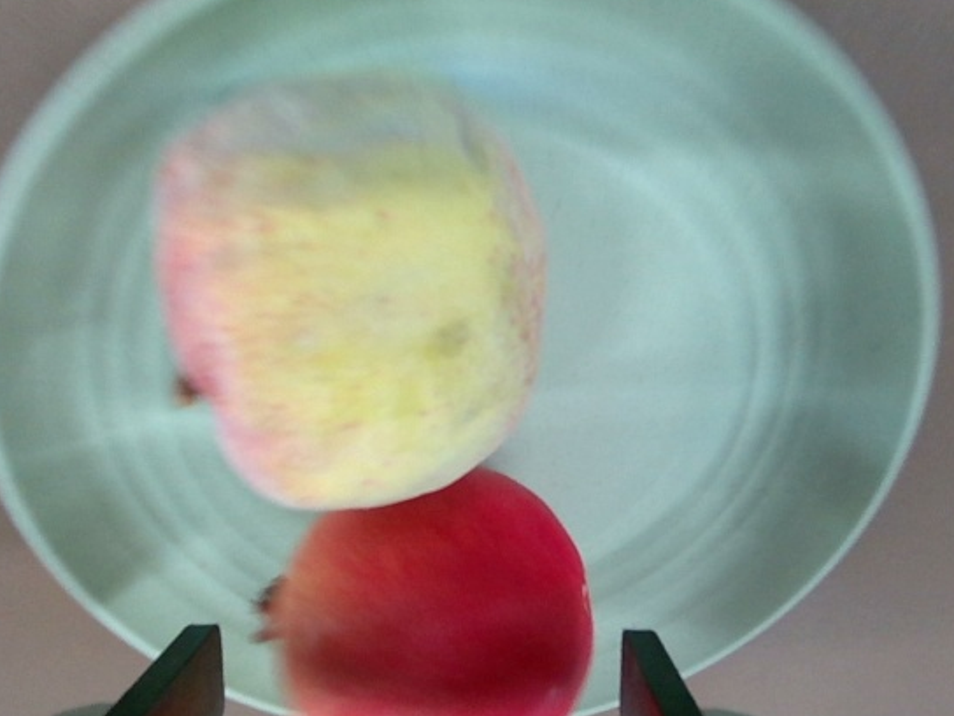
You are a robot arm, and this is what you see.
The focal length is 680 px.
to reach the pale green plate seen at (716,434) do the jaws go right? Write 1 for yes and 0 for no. 1
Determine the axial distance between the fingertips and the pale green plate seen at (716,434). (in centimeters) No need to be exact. around 4 centimeters
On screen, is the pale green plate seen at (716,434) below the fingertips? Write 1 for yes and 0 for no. 0
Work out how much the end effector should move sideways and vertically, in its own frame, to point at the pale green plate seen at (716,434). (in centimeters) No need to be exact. 8 centimeters right / 4 centimeters up
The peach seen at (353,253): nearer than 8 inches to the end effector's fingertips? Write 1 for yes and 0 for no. 1
